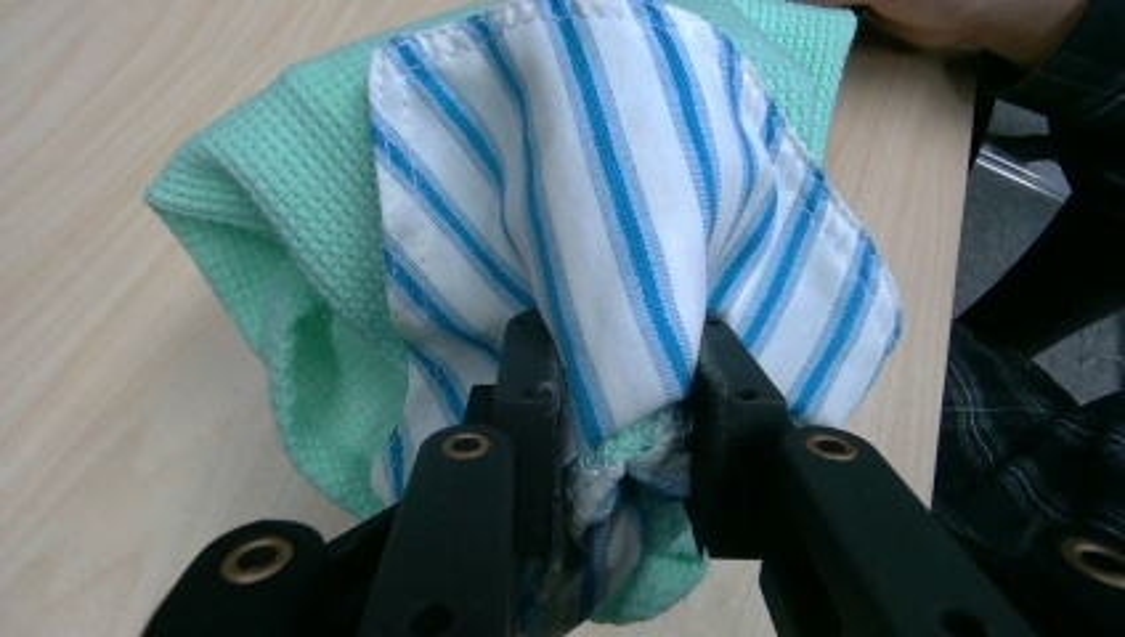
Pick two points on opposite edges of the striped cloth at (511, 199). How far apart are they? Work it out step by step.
Actual span ~ 8.4 cm
Opposite edges: (402, 39), (686, 458)
Span in the image = sqrt((686 - 402)**2 + (458 - 39)**2) = 506 px
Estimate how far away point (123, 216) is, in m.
0.203
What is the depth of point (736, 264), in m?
0.102
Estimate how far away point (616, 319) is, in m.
0.085
